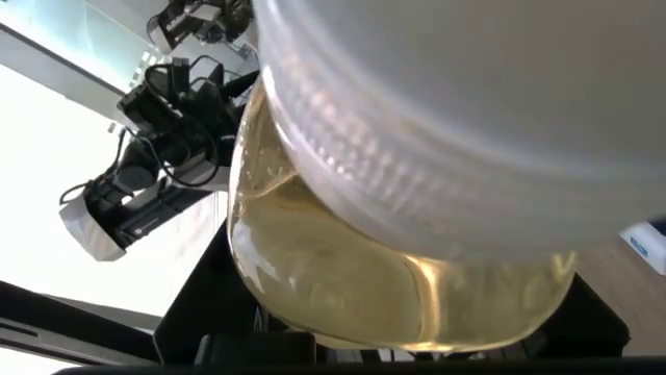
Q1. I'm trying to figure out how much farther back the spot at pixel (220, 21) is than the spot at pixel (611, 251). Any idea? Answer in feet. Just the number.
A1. 3.9

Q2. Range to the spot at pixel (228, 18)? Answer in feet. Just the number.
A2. 5.1

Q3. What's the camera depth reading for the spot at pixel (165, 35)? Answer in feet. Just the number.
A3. 4.9

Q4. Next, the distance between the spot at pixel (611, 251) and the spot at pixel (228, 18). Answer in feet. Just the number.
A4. 5.4

